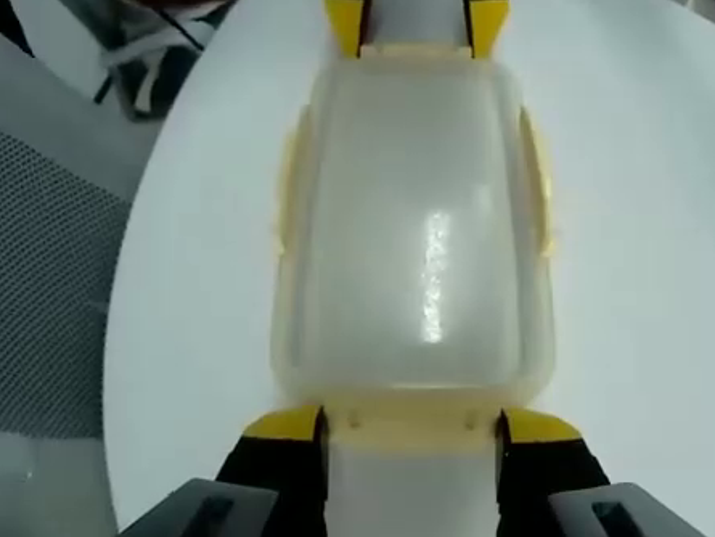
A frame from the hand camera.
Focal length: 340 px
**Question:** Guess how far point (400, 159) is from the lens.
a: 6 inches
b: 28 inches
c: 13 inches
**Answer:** a: 6 inches

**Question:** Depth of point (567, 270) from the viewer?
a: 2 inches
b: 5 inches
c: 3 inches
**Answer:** b: 5 inches

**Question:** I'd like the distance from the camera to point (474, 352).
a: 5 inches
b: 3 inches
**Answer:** a: 5 inches

